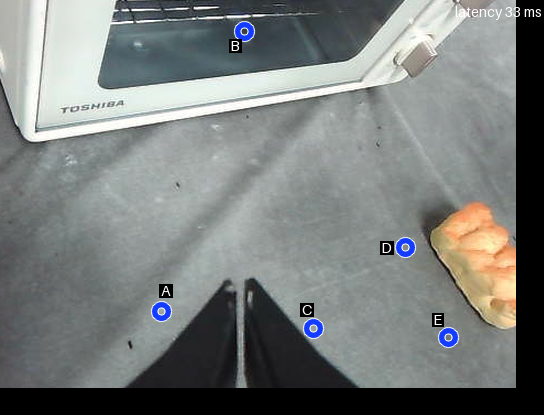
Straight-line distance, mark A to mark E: 24 centimetres.
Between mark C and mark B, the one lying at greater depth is mark B.
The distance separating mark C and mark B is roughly 26 centimetres.
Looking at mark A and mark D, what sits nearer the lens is mark A.
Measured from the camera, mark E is 41 centimetres away.
